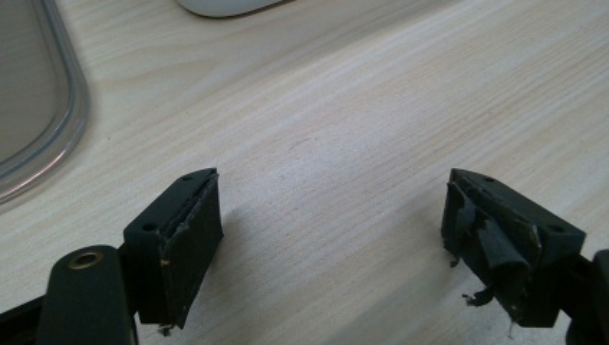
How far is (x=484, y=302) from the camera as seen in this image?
0.09 meters

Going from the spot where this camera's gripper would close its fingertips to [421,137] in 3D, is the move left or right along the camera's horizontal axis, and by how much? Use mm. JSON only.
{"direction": "right", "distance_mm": 36}

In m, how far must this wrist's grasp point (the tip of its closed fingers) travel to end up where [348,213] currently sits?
0.01

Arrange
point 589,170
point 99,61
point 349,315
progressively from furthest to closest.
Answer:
point 99,61
point 589,170
point 349,315

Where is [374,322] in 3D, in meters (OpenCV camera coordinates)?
(0.020, 0.044, 0.091)

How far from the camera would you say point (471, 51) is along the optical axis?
0.478 ft

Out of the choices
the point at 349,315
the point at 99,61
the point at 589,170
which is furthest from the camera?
the point at 99,61

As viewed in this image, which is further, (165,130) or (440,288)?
(165,130)

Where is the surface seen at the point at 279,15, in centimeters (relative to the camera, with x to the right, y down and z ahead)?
(-1.3, -8.1, 15.9)

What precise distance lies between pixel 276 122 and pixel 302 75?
28mm

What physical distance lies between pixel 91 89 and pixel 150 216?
0.10 m

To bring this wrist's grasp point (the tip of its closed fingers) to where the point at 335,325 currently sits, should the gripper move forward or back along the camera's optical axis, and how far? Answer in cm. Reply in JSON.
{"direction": "back", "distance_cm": 2.3}

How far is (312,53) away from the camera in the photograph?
145mm

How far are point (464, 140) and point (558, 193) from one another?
0.119 feet

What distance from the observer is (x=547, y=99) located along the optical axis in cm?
13.1

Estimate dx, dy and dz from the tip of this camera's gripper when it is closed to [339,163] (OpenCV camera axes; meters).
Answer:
(0.004, -0.011, 0.003)

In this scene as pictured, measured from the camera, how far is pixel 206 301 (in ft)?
0.31

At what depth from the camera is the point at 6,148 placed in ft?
0.39

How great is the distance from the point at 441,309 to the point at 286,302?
0.152ft

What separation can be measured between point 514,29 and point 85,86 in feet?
0.67

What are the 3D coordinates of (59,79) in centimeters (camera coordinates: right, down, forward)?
(-10.7, -4.1, 13.5)

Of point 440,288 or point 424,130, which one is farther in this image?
point 424,130

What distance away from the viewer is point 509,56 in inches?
5.67

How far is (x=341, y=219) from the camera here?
106 mm

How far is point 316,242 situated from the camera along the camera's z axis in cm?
10.3

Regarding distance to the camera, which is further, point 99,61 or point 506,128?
point 99,61

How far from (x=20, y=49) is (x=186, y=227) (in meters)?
0.15
